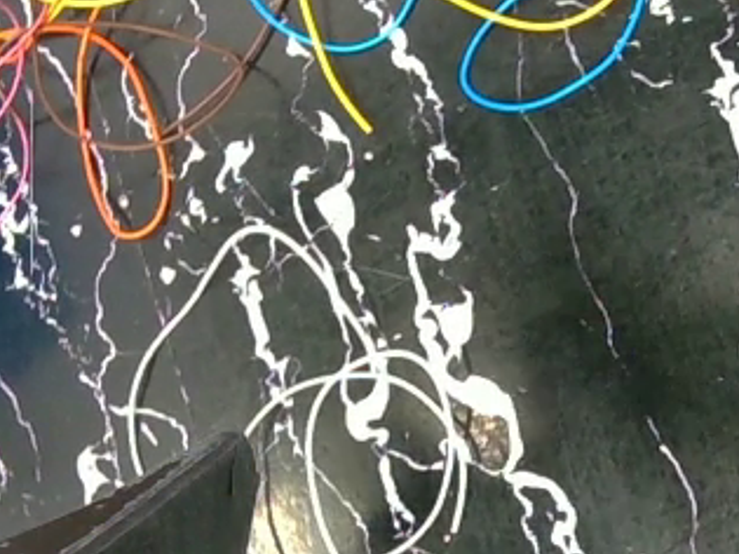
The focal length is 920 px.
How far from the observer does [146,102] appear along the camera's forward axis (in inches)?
15.13

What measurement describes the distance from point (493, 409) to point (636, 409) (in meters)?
0.051

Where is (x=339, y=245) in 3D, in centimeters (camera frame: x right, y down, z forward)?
(-1.0, -1.1, 34.6)

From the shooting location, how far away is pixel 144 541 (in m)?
0.111

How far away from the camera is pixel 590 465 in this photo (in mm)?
301

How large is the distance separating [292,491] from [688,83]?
0.207 metres

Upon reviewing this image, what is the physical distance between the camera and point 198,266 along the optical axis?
1.231 ft

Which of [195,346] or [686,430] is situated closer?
[686,430]

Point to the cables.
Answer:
(123,26)

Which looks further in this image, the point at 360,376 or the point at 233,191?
the point at 233,191

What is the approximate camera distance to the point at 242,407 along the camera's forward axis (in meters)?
0.366

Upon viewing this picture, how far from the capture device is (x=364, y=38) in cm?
34.1

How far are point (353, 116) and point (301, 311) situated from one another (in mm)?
74

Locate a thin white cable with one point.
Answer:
[320,435]

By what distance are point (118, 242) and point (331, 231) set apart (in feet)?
0.321

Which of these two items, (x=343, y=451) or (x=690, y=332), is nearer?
(x=690, y=332)

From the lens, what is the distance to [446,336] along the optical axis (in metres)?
0.326

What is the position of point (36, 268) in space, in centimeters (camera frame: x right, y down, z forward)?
(-13.7, -0.2, 41.4)

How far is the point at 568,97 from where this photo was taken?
30.5cm
